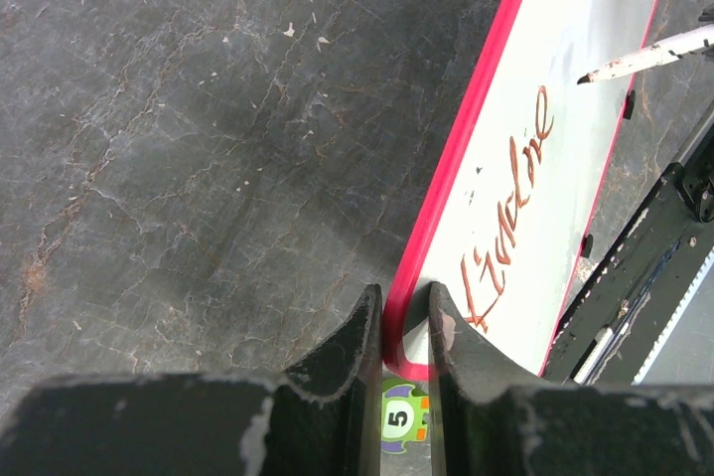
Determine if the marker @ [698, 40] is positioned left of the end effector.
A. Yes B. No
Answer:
B
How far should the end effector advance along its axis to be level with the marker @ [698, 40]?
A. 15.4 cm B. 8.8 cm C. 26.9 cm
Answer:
B
